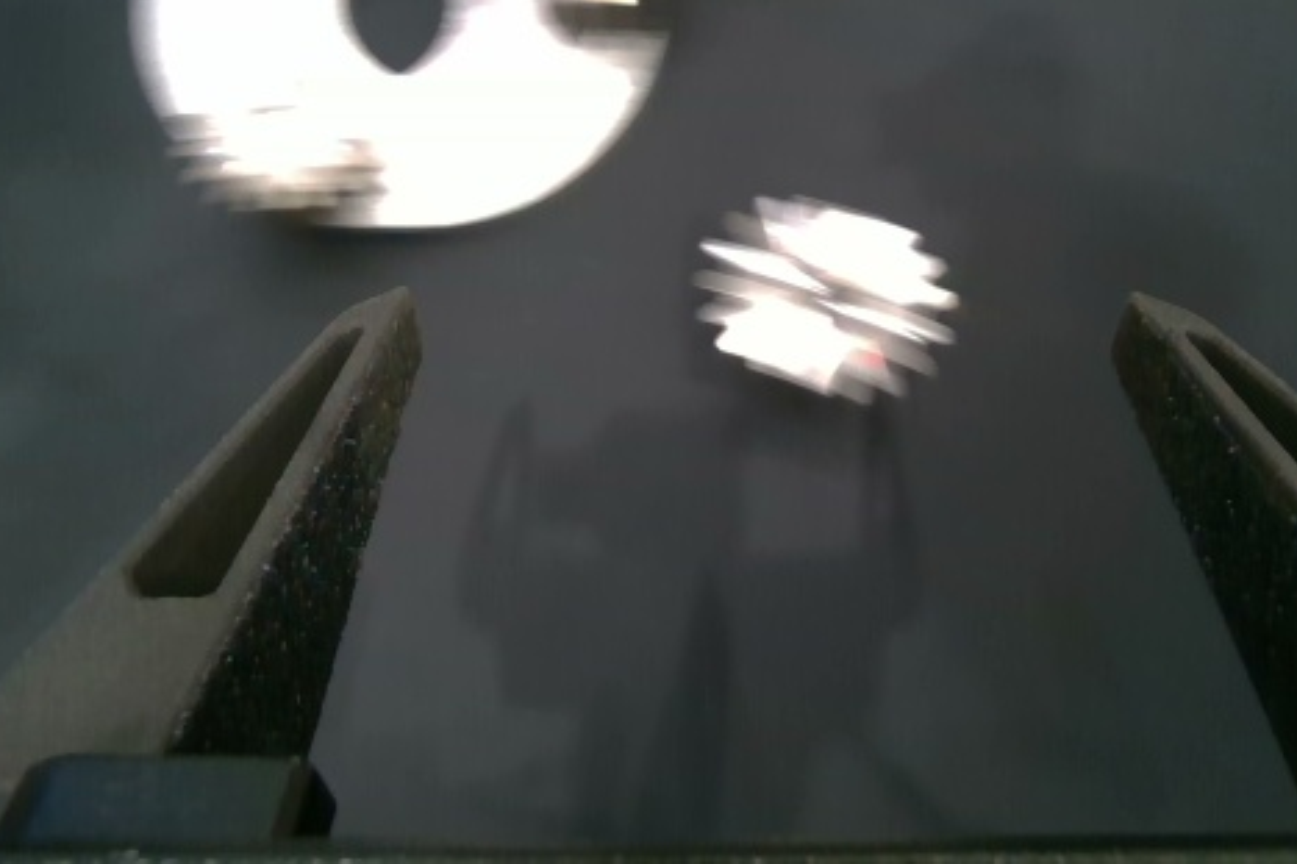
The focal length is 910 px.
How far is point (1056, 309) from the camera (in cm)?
26.3
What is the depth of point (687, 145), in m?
0.265
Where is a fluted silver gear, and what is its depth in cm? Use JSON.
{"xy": [829, 304], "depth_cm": 23.6}
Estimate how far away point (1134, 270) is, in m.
0.264
